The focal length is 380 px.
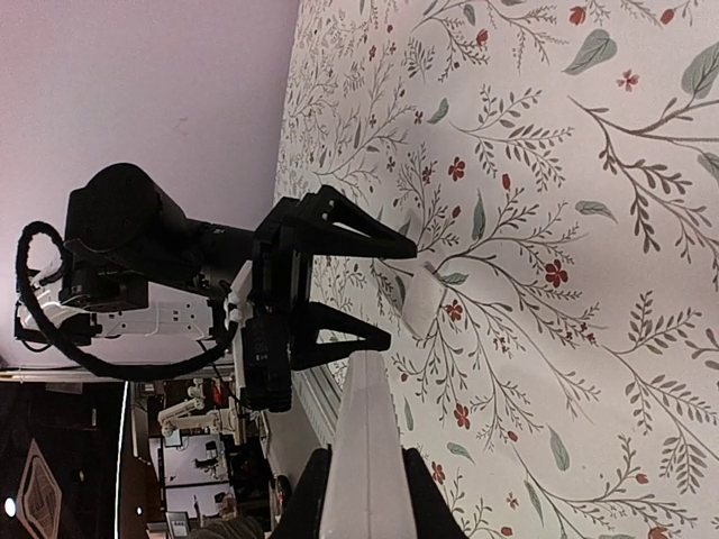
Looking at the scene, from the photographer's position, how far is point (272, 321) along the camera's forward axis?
208mm

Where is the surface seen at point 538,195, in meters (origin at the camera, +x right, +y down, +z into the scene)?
(0.094, -0.038, 0.187)

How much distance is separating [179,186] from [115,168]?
584 mm

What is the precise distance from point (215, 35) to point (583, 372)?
2.662 feet

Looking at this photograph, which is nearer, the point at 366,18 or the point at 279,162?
the point at 366,18

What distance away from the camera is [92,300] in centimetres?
25.2

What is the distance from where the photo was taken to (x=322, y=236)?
0.225m

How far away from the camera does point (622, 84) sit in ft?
0.435

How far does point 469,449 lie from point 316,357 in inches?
5.12

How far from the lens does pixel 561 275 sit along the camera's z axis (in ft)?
0.575

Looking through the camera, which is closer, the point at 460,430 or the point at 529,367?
the point at 529,367

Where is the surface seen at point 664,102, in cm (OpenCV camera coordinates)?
(12.7, -6.9, 11.5)

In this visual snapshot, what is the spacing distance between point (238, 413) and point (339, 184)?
1.249 metres

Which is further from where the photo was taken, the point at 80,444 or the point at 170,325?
the point at 80,444

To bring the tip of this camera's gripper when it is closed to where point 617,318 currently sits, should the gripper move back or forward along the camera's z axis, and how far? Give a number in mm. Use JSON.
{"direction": "forward", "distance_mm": 52}

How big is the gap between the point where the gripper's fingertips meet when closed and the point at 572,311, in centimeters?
13.1

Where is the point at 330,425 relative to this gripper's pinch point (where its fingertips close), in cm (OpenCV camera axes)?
(-4.1, 15.4, 38.4)

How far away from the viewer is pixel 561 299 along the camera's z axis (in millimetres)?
175

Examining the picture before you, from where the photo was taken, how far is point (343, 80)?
0.430 metres

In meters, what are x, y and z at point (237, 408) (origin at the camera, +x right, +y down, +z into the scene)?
(-0.492, 0.557, 1.405)

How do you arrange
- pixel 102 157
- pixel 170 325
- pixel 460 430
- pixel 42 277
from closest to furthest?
1. pixel 460 430
2. pixel 42 277
3. pixel 170 325
4. pixel 102 157

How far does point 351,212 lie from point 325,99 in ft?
0.977

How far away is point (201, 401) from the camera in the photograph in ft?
4.447

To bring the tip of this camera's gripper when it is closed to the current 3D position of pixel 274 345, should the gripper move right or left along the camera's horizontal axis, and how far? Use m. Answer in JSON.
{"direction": "left", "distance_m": 0.047}

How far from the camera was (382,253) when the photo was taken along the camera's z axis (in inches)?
9.42

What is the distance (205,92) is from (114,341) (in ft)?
1.979

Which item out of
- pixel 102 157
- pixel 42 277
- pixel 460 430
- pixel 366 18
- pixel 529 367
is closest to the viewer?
pixel 529 367
